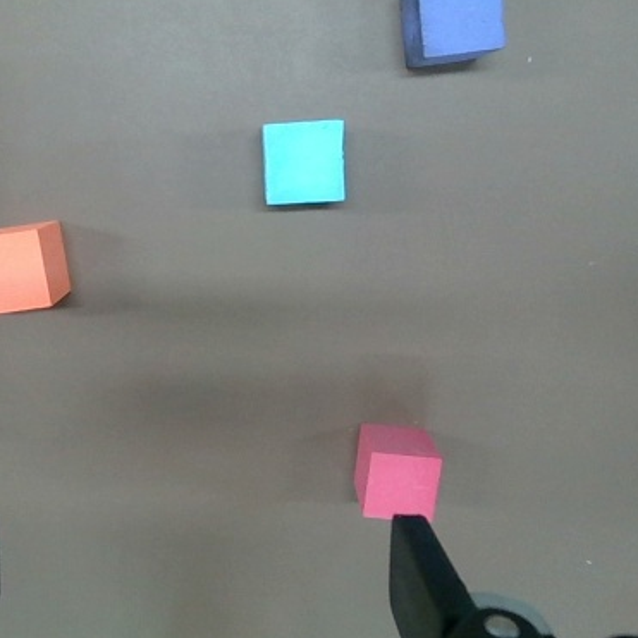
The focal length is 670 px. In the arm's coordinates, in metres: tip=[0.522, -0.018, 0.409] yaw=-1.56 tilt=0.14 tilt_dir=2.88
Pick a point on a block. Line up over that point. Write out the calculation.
Block: pixel (18, 269)
Going straight down, the gripper lands at: (245, 243)
Offset right in the picture ≈ -0.176 m
Offset up in the picture ≈ -0.007 m
Picture right, in the arm's axes = (cos(yaw), sin(yaw)) = (cos(-1.56), sin(-1.56)) = (0.011, -1.000)
Picture up, in the arm's axes = (-sin(yaw), cos(yaw)) = (1.000, 0.011)
Move = offset right × picture right + offset up × picture up = -0.176 × (0.011, -1.000) + (-0.007) × (1.000, 0.011) = (-0.009, 0.176) m
Target = tip + move = (0.522, -0.018) + (-0.009, 0.176) = (0.513, 0.158) m
Distance to move = √((-0.009)² + 0.176²) = 0.176 m
Lined up to begin with (within 0.02 m)? 0.176 ≥ 0.02, so no
